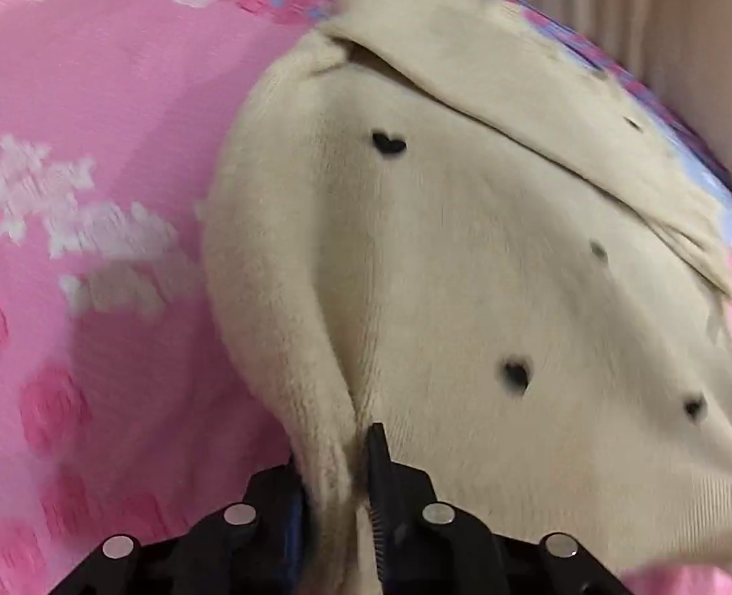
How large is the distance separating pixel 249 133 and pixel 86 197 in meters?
0.091

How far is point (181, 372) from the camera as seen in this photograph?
0.512ft

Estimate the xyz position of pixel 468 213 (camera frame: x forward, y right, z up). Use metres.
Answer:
(0.222, 0.058, 0.048)

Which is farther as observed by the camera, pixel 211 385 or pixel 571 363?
pixel 571 363

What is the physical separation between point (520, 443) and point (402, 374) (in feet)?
0.239

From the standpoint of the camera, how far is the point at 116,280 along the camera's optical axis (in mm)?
160

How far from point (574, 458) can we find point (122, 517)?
0.226 m

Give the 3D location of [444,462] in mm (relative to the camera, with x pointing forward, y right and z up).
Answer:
(166, 36, -72)

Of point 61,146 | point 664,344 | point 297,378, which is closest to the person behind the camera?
point 297,378

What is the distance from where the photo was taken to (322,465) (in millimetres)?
95

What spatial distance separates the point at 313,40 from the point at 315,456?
257mm

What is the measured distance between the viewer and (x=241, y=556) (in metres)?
0.063

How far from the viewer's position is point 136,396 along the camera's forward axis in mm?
146

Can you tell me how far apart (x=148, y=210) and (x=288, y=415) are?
0.441 feet

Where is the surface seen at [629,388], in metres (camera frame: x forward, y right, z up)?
(0.222, 0.176, -0.055)

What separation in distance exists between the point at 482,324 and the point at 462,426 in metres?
0.053

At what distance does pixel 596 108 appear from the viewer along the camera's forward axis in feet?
1.114

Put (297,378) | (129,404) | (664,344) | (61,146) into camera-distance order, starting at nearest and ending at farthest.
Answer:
(297,378) → (129,404) → (61,146) → (664,344)

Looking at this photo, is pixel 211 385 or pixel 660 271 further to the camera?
pixel 660 271

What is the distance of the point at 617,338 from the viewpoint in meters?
0.230

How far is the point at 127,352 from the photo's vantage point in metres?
0.151

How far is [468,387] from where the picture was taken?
0.184 m

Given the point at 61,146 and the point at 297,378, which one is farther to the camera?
the point at 61,146
